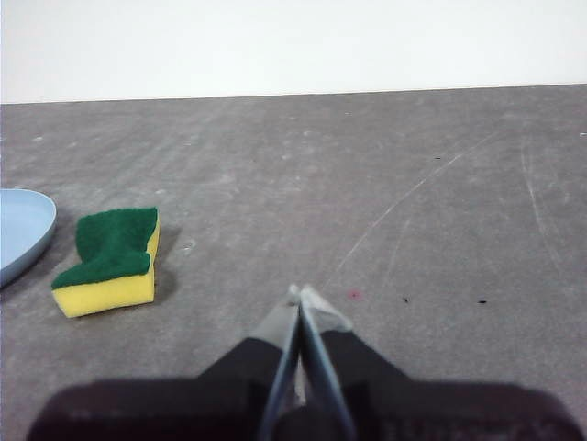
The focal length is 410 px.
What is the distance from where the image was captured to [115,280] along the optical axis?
0.288 m

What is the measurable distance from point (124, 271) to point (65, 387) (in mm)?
80

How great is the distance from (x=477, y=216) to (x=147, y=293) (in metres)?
0.292

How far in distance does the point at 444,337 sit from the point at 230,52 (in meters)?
0.637

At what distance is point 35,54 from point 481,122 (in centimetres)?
79.3

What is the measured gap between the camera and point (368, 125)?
0.602m

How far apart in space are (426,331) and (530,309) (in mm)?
76

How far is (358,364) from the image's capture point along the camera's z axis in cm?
8.5

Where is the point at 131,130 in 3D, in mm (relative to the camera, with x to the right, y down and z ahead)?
(-267, -141, 655)

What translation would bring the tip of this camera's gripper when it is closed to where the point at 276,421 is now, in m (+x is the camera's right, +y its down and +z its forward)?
(-0.005, 0.017, -0.045)

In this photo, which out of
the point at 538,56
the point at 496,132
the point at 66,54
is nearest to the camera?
the point at 496,132

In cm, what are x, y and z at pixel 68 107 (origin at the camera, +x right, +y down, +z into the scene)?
(-44.0, -21.3, 78.7)

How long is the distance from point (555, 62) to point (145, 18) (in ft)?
2.272

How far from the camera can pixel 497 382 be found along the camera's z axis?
0.241 metres

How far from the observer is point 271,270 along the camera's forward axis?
339mm

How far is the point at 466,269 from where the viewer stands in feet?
1.064

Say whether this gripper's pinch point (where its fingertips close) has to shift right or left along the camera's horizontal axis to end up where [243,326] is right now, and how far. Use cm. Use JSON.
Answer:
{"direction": "left", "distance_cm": 4.0}

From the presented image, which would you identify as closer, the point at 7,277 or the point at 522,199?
the point at 7,277

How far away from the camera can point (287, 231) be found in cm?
38.5

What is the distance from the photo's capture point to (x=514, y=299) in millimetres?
293

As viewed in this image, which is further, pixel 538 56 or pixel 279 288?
pixel 538 56

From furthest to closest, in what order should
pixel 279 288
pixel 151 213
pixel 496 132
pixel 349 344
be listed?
pixel 496 132
pixel 151 213
pixel 279 288
pixel 349 344

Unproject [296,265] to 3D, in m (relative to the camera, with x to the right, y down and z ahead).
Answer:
(-0.003, 0.038, 0.343)

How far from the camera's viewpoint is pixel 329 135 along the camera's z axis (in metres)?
0.580

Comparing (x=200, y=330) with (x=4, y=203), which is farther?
(x=4, y=203)

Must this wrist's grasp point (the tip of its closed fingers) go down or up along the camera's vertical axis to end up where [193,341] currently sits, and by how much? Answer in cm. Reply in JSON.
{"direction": "down", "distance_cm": 5.7}

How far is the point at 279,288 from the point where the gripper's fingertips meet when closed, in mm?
189
